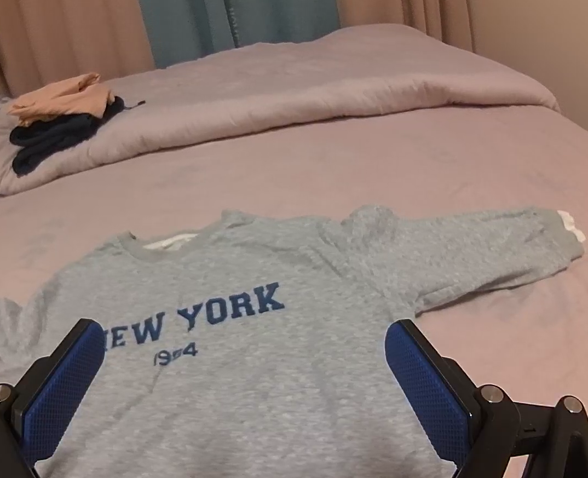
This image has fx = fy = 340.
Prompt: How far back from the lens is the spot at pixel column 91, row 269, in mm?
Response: Approx. 395 mm

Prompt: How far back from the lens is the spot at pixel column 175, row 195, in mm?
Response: Approx. 526 mm

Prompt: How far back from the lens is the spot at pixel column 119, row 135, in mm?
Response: Approx. 667 mm

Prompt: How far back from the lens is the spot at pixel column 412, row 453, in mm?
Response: Approx. 189 mm

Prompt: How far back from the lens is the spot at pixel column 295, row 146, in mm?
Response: Approx. 602 mm

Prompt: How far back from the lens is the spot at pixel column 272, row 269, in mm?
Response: Approx. 353 mm

